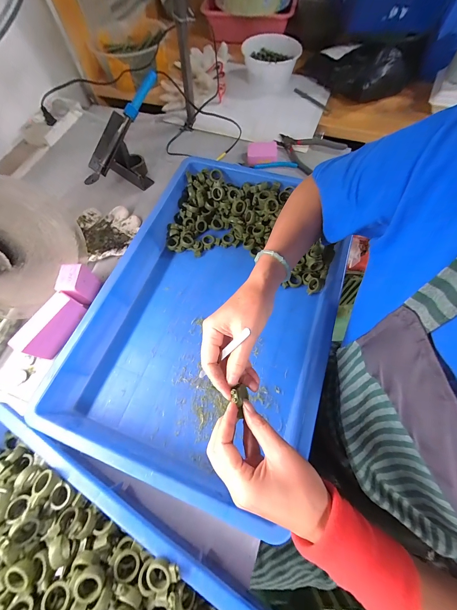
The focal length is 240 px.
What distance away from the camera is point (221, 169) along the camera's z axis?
1.710 feet

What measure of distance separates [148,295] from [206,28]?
107.9cm

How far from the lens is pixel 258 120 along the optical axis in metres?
0.758

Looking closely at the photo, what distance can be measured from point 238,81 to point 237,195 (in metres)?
0.581

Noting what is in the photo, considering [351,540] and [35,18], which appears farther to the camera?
[35,18]

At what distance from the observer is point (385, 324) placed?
247mm

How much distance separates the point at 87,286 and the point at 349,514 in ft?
1.628

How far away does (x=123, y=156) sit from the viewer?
579 millimetres

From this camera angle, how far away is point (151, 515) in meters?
0.340

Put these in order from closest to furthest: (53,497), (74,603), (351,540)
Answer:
(351,540) < (74,603) < (53,497)

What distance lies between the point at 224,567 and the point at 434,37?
1.268 m

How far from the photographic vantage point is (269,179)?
0.506 meters

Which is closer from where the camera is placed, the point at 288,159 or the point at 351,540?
the point at 351,540

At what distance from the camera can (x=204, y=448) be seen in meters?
0.365

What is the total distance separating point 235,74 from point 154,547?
1.168 meters

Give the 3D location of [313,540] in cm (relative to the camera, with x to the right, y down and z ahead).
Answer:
(7.4, 20.6, 21.2)

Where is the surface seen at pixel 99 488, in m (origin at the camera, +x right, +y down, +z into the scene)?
(-0.156, 0.222, 0.293)

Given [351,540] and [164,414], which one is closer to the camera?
[351,540]

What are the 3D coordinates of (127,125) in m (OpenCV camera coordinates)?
(-0.234, -0.414, 0.559)

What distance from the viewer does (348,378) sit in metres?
0.311

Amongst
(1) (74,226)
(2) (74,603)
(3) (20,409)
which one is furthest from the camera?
(1) (74,226)

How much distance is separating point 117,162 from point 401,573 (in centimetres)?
81.5

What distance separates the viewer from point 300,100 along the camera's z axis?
73.5cm
